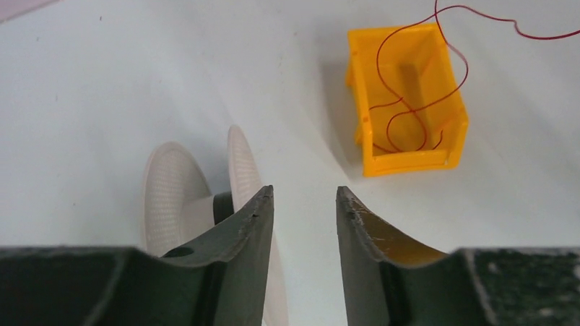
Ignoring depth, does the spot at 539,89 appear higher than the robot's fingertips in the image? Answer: yes
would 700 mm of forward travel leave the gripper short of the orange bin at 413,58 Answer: no
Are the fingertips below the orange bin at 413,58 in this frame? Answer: yes
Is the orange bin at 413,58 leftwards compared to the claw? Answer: no
